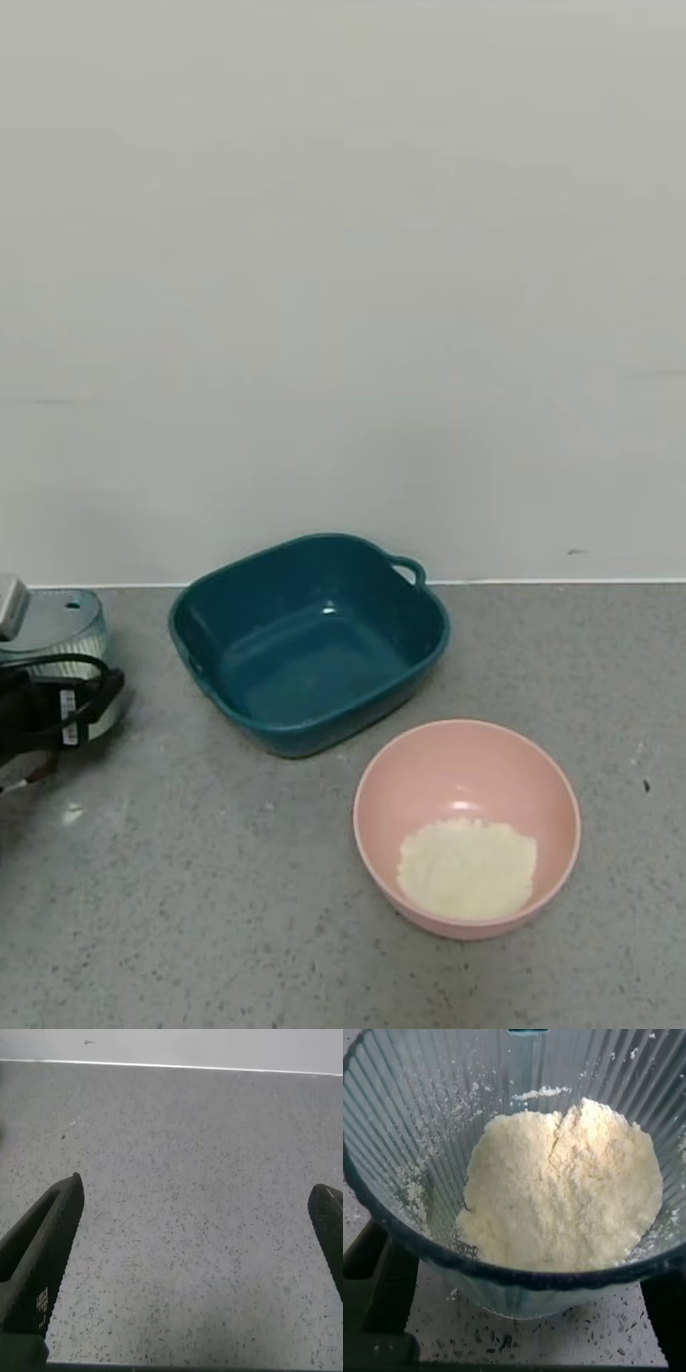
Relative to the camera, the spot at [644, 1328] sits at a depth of 16 cm.
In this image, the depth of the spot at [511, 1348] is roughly 15 cm.
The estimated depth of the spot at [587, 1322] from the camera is 16 cm.
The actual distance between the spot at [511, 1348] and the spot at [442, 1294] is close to 4 cm.
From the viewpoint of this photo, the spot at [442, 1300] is 15 cm away.
